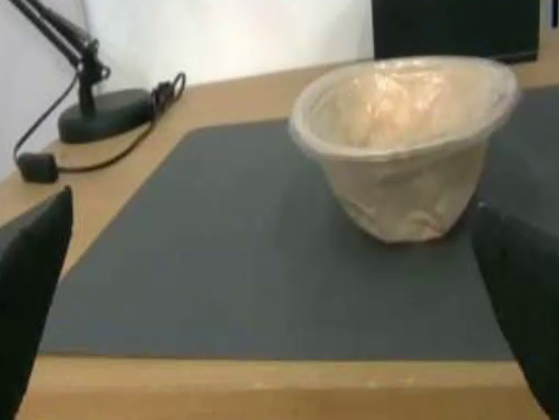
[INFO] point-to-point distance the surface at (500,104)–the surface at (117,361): 10.4 inches
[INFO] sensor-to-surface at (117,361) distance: 12.8 inches
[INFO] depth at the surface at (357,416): 11.2 inches
